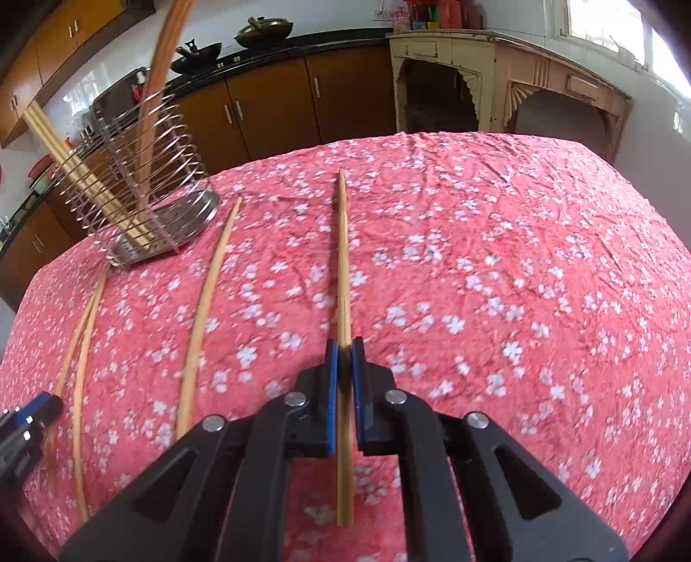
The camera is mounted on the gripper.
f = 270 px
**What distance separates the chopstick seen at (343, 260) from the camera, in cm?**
I'd say 15.7 cm.

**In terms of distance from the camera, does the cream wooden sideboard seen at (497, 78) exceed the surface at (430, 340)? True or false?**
True.

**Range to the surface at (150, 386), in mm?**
Depth: 118 mm.

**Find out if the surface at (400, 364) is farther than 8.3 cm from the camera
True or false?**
True.

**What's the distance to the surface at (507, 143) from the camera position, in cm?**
About 26.7 cm.

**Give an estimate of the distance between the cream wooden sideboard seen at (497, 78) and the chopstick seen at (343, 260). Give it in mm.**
About 592 mm, straight-line.

